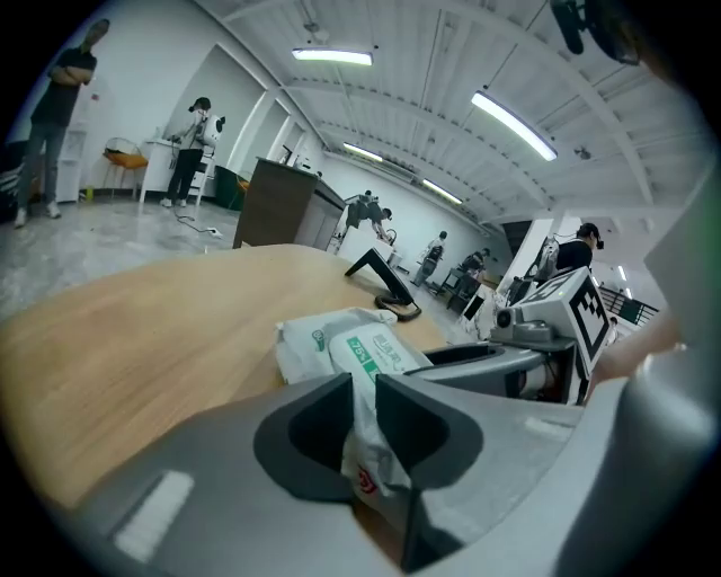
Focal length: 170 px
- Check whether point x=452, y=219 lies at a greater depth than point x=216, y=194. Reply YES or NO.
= YES
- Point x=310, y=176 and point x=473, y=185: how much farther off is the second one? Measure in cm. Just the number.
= 244
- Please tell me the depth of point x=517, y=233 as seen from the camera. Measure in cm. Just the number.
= 327
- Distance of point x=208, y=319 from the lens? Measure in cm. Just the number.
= 14
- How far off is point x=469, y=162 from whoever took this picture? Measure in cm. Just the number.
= 260
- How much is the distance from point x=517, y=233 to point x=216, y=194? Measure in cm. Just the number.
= 661
